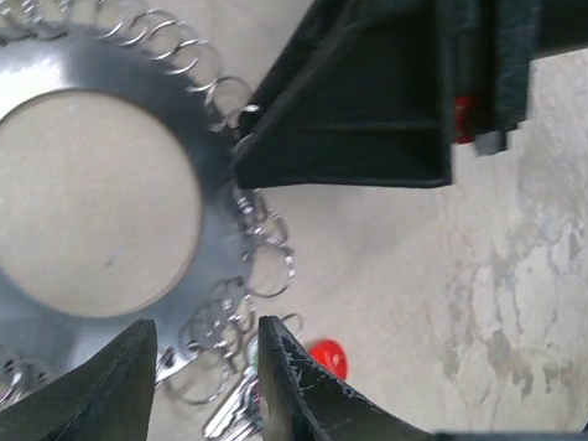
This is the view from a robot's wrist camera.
> Compare the depth of the surface at (355, 62) and the surface at (477, 374). Which is farther?
A) the surface at (477, 374)
B) the surface at (355, 62)
A
> What's the range from the camera to the surface at (5, 117)?
A) 10.1 cm
B) 55.5 cm
C) 31.4 cm
D) 17.8 cm
D
> Which object lies further away from the lens, the surface at (473, 284) or the surface at (45, 363)?
A) the surface at (45, 363)
B) the surface at (473, 284)
B
> Let me know the depth of the surface at (3, 335).
A) 11.5 cm
B) 16.2 cm
B
> Less than 10 cm between the lens and the surface at (495, 94)?
A) Yes
B) No
B
> The surface at (45, 363) and the surface at (5, 117): distance?
A) 16.8 cm
B) 8.7 cm
C) 32.6 cm
B
